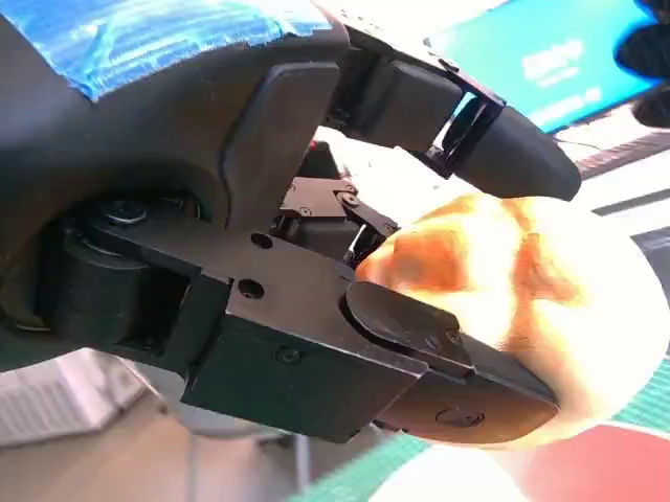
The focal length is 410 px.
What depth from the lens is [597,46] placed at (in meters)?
1.01

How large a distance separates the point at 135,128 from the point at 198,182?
0.01 m

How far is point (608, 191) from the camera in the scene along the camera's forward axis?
91.3cm

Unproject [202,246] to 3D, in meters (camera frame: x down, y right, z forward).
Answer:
(-0.001, -0.020, 0.062)

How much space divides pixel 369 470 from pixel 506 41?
1.05 meters

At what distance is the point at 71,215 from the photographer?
0.06m

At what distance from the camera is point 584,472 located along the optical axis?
23.1cm

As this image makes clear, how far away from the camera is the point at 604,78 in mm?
1016

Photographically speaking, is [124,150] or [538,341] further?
[538,341]

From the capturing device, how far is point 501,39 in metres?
1.02

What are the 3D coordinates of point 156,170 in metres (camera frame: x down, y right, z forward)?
(-0.012, -0.026, 0.060)

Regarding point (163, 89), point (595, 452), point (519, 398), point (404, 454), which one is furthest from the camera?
point (404, 454)

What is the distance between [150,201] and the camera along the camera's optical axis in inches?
2.49

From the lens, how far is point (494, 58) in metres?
1.02

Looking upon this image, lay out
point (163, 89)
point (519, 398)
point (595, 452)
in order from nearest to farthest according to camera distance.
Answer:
1. point (163, 89)
2. point (519, 398)
3. point (595, 452)

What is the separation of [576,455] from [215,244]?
26.0cm

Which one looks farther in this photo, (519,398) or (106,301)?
(519,398)

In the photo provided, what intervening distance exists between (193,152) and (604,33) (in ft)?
4.23

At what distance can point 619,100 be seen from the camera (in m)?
1.02

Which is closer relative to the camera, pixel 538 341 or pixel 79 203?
pixel 79 203

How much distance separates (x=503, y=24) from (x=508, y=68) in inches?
4.35

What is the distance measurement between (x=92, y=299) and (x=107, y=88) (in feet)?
0.09

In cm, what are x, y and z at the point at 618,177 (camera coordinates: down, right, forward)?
(-16.9, 62.9, 89.9)
